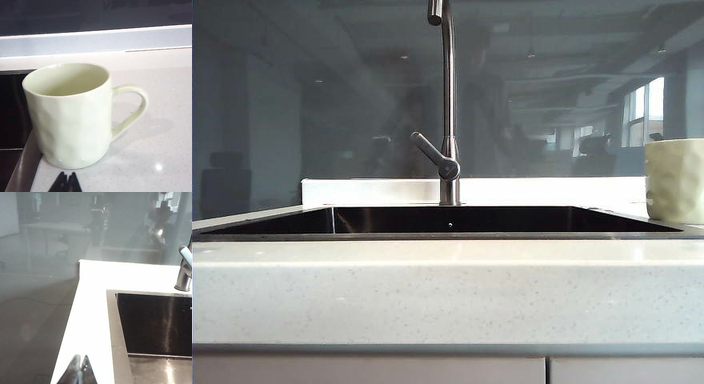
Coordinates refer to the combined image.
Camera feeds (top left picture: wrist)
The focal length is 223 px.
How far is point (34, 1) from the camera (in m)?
0.563
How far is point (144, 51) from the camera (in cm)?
58.5
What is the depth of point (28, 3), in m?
0.566
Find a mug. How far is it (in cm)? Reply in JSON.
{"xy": [69, 120], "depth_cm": 20.5}
